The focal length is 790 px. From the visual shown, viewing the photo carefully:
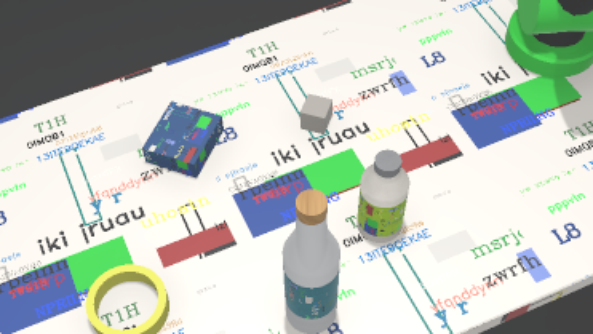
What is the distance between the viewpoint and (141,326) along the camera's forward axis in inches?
35.15

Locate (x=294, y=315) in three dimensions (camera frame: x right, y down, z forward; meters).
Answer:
(-0.002, 0.168, 0.887)

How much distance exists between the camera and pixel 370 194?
0.91 m

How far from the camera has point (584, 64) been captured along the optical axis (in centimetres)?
112.4

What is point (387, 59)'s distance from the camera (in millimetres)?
1163

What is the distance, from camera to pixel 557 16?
3.484ft

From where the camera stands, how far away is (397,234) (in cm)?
98.2

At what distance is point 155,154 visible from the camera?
1.03 meters

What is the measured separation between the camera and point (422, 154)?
1.06 m

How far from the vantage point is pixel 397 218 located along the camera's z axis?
3.102 ft
